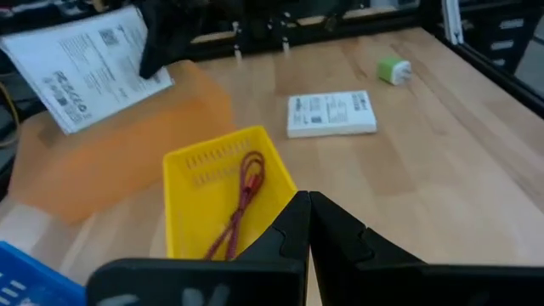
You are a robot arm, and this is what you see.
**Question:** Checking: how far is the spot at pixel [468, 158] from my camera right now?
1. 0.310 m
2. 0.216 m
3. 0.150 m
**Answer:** 1

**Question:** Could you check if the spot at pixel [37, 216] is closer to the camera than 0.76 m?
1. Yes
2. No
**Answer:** 1

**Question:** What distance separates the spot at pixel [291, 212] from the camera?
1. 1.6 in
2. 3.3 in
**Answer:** 2

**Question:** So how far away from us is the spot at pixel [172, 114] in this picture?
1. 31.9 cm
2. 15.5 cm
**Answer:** 1

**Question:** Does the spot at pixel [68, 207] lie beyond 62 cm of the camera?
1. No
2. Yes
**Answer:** 1

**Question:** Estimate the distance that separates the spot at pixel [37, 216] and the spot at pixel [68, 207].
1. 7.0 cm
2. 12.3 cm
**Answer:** 1

